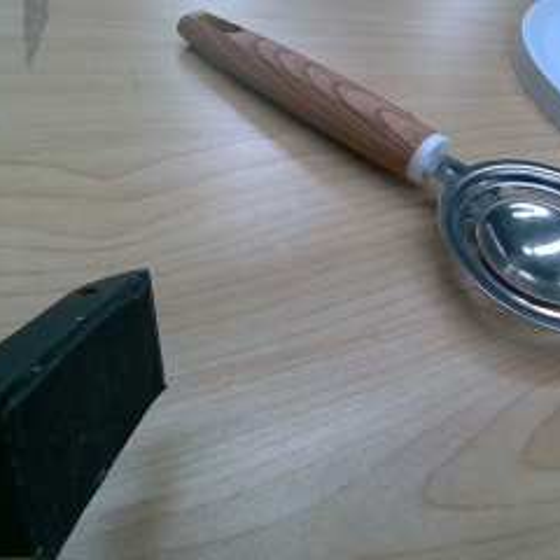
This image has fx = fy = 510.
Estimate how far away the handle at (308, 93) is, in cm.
18.0
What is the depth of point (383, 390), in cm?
12.5
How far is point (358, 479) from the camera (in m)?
0.11
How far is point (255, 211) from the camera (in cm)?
15.5
